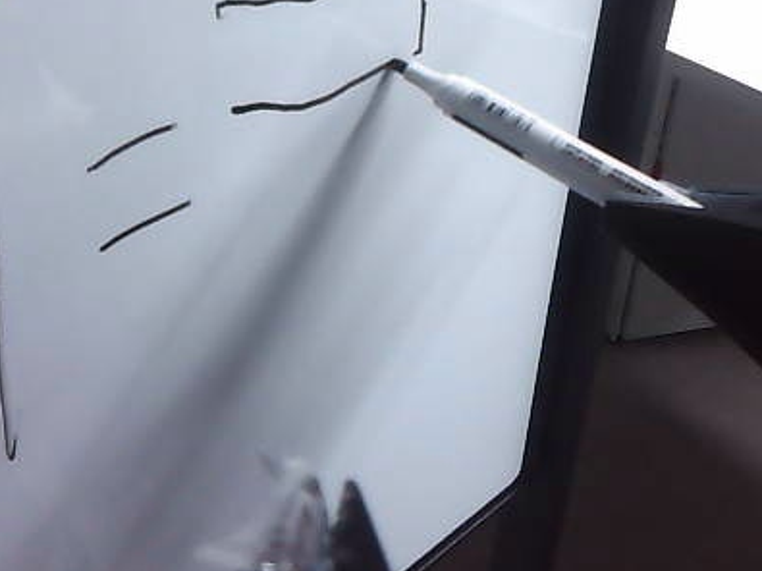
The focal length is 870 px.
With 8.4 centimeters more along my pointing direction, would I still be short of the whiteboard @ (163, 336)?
yes
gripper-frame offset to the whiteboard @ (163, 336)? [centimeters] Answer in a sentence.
In the end effector's own frame, reaching the whiteboard @ (163, 336) takes a move of 7.3 centimeters left, 11.0 centimeters down and 15.9 centimeters forward.
